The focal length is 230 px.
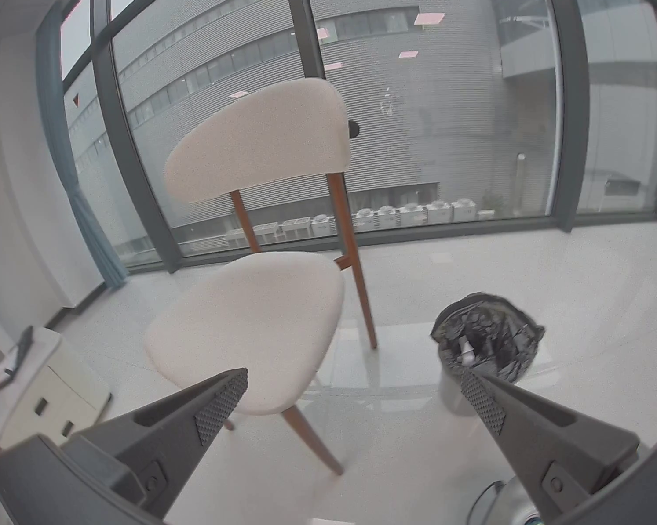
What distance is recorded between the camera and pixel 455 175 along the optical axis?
43.33 inches

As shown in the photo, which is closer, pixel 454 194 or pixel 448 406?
pixel 448 406

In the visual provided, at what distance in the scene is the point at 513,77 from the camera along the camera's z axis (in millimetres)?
725

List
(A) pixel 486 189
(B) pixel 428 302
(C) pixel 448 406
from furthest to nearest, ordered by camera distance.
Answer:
(A) pixel 486 189
(B) pixel 428 302
(C) pixel 448 406

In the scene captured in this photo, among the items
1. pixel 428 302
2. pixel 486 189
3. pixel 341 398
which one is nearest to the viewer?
pixel 341 398

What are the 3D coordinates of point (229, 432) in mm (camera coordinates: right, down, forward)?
(-325, 538, 600)

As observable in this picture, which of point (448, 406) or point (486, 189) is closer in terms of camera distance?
point (448, 406)

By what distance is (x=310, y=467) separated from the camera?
17.50 inches

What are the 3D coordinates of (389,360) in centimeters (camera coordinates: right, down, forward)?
(17.1, 27.8, 60.4)

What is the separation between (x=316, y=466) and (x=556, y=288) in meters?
0.91

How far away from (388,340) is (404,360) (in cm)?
8.2

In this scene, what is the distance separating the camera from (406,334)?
654 millimetres

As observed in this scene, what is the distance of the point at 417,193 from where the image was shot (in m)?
1.12

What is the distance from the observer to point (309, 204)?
1.26m

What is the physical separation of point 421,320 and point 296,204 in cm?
92.3

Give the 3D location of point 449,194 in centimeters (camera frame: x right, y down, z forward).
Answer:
(64.2, -36.6, 109.3)

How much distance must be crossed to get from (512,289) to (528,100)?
41.23 inches

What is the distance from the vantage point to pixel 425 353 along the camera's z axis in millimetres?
590

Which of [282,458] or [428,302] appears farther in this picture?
[428,302]

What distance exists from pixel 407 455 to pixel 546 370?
437mm

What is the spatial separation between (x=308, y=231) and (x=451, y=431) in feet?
3.40

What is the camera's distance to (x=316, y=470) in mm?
435

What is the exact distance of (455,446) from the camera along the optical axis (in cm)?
39.4
